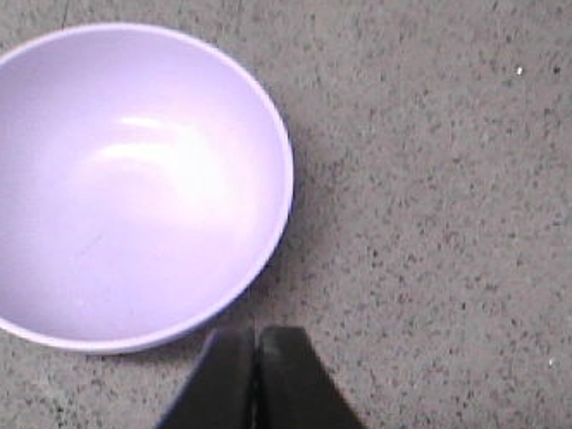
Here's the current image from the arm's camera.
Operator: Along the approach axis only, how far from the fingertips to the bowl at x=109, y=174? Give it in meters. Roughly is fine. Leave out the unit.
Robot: 0.23
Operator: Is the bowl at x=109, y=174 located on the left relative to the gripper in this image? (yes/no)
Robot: Yes
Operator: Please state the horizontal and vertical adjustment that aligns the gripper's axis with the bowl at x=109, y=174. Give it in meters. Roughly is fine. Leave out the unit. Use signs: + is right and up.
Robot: (-0.06, -0.06)
